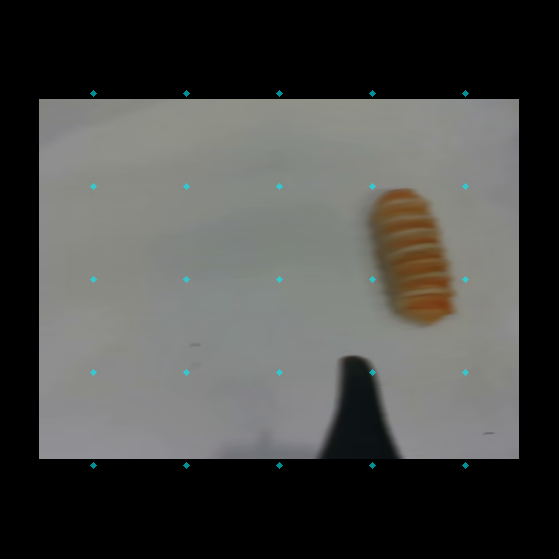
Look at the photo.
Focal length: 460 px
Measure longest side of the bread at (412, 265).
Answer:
It comes to about 14.8 centimeters.
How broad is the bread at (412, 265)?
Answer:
That'd be about 6.7 centimeters.
